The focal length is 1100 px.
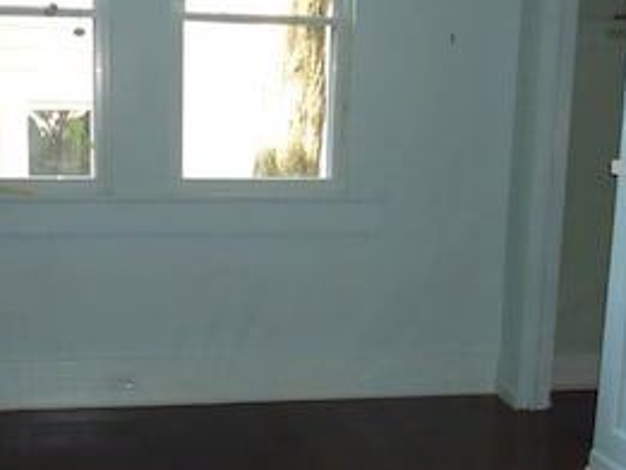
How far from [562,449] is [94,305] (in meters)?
2.09

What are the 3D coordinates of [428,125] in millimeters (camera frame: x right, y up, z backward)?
(523, 493, -5046)

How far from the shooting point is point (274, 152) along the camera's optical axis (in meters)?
5.01

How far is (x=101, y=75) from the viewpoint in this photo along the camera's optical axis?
4.70 m

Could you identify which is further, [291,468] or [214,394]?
[214,394]

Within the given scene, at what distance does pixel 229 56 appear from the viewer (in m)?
4.89

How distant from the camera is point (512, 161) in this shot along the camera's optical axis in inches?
202

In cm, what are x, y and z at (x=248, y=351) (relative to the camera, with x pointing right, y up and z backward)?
(-30, -53, -499)

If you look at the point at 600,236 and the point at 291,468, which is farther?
the point at 600,236

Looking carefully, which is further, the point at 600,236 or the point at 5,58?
the point at 600,236

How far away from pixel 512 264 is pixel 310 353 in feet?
3.37

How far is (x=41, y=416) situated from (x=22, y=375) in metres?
0.21

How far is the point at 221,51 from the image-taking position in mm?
4875

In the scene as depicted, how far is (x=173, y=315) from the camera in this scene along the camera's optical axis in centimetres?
490

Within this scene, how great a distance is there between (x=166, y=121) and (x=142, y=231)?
0.49 m

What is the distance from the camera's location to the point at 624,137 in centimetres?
407

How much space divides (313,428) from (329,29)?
1771mm

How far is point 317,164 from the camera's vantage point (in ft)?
16.6

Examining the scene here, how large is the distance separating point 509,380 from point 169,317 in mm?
1609

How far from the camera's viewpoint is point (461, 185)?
16.8 feet

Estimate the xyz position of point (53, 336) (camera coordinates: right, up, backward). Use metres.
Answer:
(-1.14, -0.45, -4.79)
